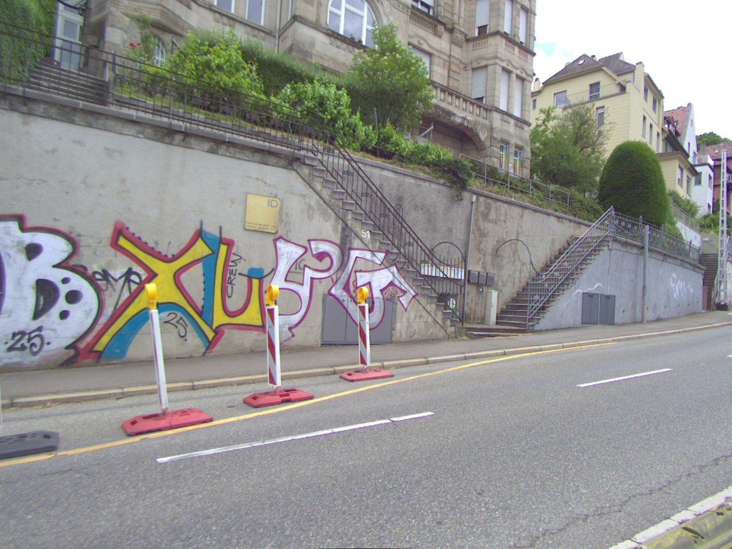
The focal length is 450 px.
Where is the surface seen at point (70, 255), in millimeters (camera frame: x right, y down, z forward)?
(-5003, -319, 7587)

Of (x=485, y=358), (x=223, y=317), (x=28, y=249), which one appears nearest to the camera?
(x=28, y=249)

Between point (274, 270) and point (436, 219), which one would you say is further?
point (436, 219)

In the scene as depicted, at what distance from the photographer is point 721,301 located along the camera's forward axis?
2739 cm

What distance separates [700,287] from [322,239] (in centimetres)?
2555

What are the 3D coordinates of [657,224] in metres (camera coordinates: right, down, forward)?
(13.12, -2.15, 20.39)

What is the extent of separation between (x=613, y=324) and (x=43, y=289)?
54.2 ft

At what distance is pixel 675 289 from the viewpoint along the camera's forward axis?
22068 millimetres

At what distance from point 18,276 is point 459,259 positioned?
1127 cm

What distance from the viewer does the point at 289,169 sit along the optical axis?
9.60 meters

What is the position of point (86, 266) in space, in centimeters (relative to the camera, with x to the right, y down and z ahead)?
(-480, -14, 770)

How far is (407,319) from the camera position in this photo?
11.4 meters

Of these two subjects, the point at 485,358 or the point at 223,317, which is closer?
the point at 223,317

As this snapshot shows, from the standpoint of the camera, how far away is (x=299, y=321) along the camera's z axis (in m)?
9.76

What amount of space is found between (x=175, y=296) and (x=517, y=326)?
1007cm

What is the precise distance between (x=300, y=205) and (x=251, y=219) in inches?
44.5

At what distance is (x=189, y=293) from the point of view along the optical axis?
28.2 ft

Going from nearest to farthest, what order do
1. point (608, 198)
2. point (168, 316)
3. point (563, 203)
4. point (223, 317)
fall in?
1. point (168, 316)
2. point (223, 317)
3. point (563, 203)
4. point (608, 198)

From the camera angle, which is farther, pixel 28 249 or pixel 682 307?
pixel 682 307

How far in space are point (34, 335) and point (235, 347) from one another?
3301 mm

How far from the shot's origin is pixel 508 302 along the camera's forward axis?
51.8 ft

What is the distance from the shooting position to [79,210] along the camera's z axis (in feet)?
25.0

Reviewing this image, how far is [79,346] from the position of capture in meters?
7.64
